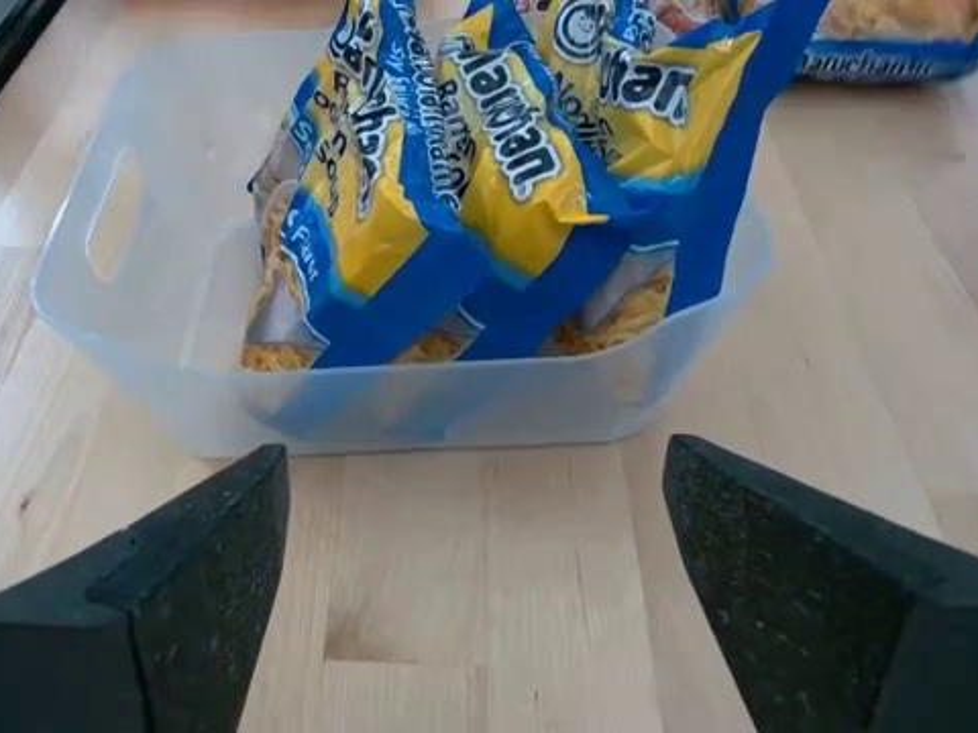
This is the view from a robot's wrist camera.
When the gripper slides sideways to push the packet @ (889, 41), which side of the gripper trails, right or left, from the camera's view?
left
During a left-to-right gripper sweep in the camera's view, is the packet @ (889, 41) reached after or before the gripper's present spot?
after
